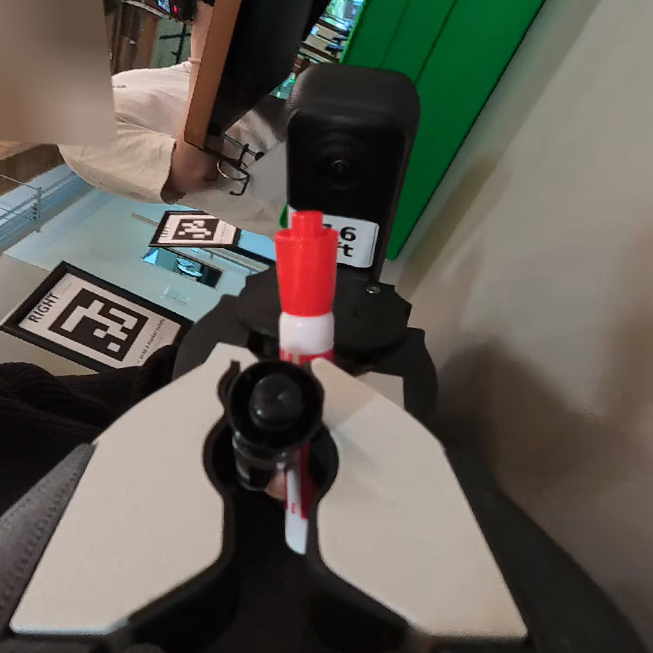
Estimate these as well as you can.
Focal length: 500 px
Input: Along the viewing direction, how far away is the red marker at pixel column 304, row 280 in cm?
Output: The distance from the camera to the red marker at pixel column 304, row 280 is 12.2 centimeters.
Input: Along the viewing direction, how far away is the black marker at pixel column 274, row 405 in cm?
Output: The distance from the camera to the black marker at pixel column 274, row 405 is 8.7 centimeters.
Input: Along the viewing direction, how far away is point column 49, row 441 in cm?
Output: The distance from the camera to point column 49, row 441 is 34.4 centimeters.
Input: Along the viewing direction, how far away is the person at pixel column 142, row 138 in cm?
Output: The distance from the camera to the person at pixel column 142, row 138 is 98.0 centimeters.
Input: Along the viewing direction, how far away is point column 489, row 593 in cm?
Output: The distance from the camera to point column 489, row 593 is 6.8 centimeters.
